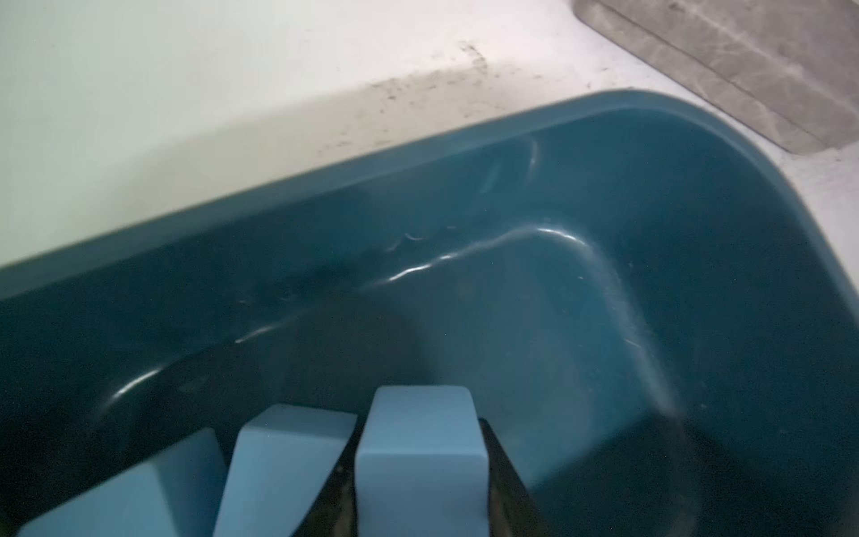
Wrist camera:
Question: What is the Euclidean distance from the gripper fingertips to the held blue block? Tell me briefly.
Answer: roughly 2.7 centimeters

